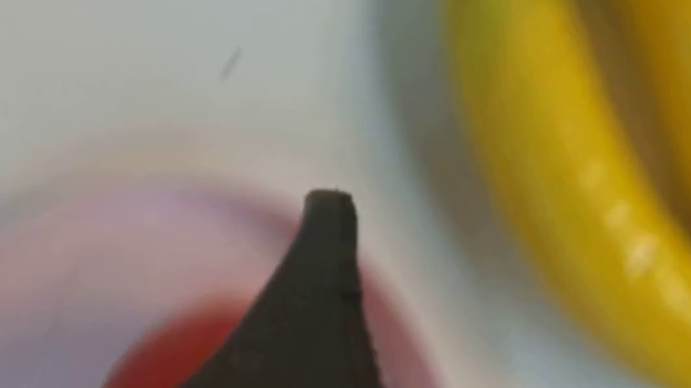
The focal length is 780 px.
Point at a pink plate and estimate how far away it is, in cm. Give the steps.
Position in the image: (39, 311)
Edge pixels: (38, 217), (120, 357)
Apparent size = √((120 − 38)² + (357 − 217)²) = 162 px
True size ≈ 5.4 cm
Distance from the camera = focal length × true size / apparent size = 780 × 5.4 / 162 = 26.0 cm
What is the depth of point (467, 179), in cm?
25.8
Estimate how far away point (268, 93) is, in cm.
26.4
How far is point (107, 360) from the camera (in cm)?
25.9
